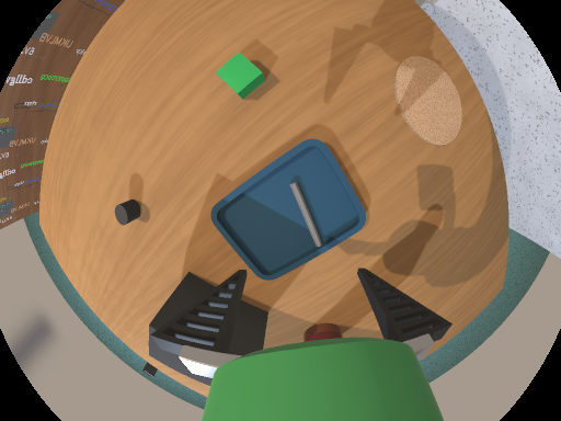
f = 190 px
Straight-line distance, the cap located at (x=127, y=212) to point (x=457, y=154): 15.2 inches.
The depth of the cap located at (x=127, y=212) is 6.4 inches.
Checking the block located at (x=241, y=75) against point (x=155, y=133), the farther from the camera turns out to be point (x=155, y=133).
The camera is separated from point (x=272, y=82) by 5.6 inches.
